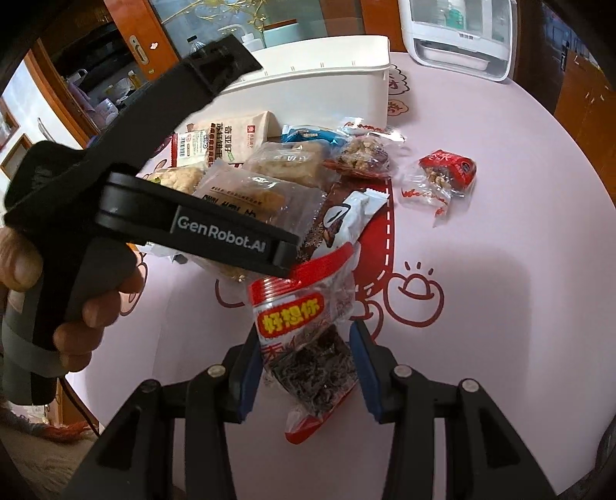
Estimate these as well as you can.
Q1. Locate the pink desk and estimate the distance from the camera (millimetres). Answer in JSON.
A1. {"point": [481, 327], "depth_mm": 125}

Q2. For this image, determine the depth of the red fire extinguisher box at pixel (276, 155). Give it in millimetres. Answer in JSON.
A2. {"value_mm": null}

Q3. Where along the depth axis is the spot at (180, 262), counting from the camera in millimetres? Answer in JSON.
A3. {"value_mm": 206}

Q4. Is a white bar wrapper in the frame? Answer in JSON.
A4. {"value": true}

Q5. Distance of the red walnut packet at pixel (442, 177) from the lens in millimetres? Answer in JSON.
A5. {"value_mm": 152}

Q6. For this image, determine the depth of the white storage box at pixel (327, 84). Give it in millimetres. Answer in JSON.
A6. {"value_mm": 178}

